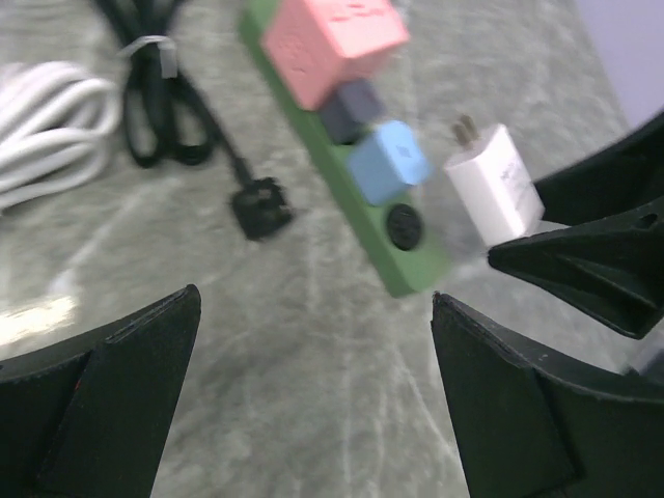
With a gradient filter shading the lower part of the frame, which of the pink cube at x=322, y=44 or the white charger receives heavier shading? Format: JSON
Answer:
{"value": "the white charger"}
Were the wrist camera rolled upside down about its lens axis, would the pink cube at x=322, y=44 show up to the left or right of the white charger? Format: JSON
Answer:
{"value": "right"}
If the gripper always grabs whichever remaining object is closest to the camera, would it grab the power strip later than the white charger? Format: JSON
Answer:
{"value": "yes"}
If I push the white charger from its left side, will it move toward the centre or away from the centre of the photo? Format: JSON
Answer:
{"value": "away from the centre"}
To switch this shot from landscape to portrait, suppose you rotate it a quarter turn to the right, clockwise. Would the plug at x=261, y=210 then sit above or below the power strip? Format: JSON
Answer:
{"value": "above"}
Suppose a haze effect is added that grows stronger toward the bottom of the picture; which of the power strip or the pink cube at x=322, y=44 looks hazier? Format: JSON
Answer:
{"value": "the power strip"}
